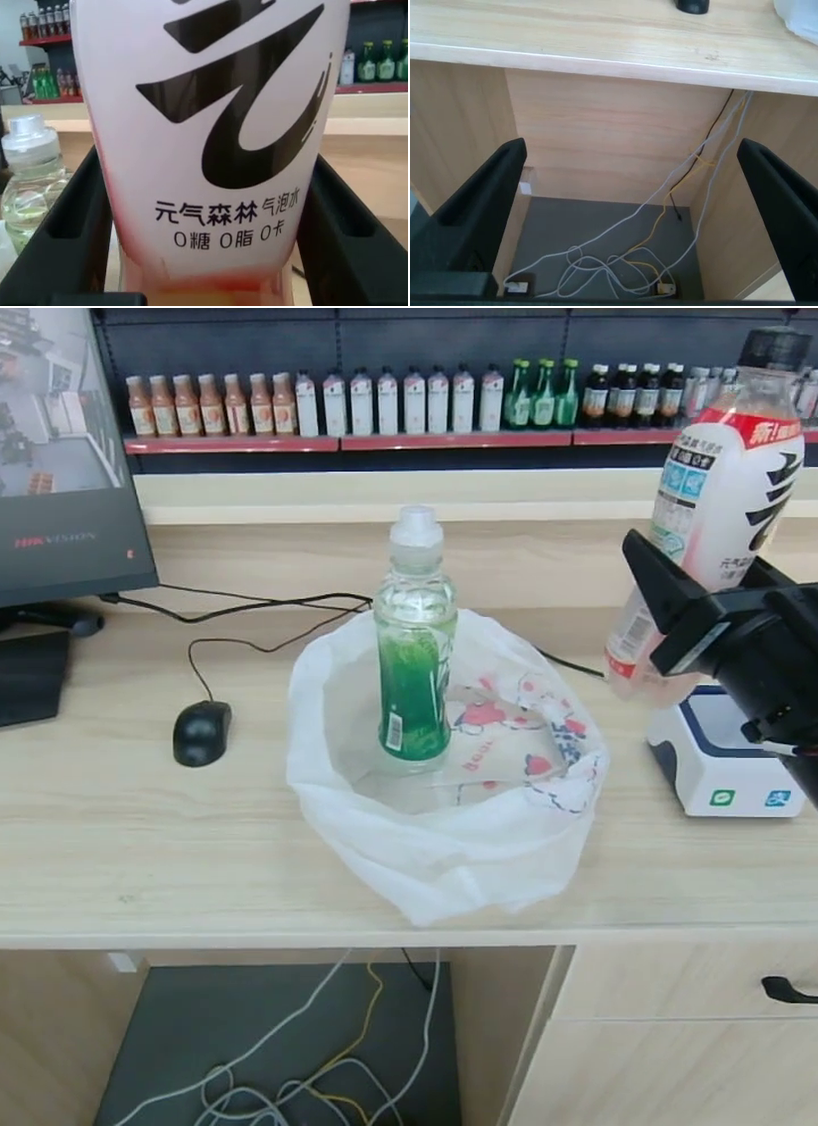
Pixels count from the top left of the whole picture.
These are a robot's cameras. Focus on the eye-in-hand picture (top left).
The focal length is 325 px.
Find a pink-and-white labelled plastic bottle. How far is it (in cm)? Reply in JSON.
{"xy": [206, 123], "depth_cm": 6.4}
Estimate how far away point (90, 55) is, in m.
0.06
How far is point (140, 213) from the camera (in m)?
0.08
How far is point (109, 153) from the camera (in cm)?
7.6
